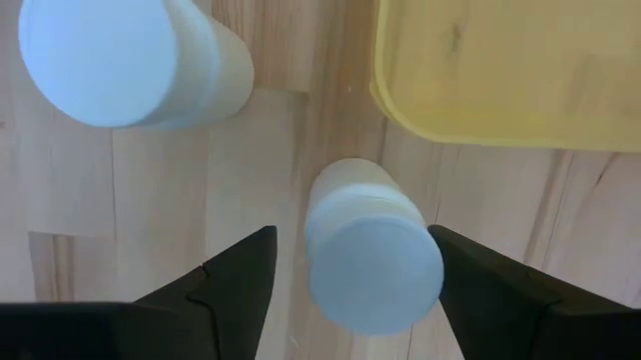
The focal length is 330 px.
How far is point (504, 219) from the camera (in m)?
0.15
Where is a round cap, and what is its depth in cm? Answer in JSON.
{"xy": [98, 48], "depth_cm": 7.2}
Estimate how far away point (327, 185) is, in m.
0.12
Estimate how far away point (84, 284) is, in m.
0.16
